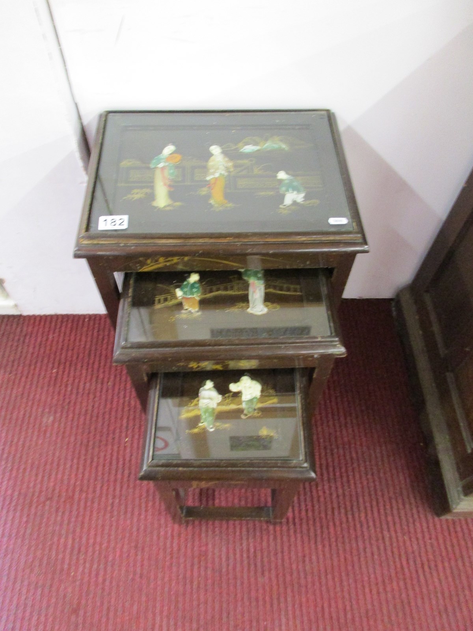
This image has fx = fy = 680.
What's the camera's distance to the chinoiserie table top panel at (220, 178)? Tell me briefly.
Its depth is about 1088 mm.

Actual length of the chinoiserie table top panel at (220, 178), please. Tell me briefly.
414 mm or so.

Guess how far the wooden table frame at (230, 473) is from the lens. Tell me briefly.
1050 mm from the camera.

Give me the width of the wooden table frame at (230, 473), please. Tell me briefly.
I'd put it at 274 mm.

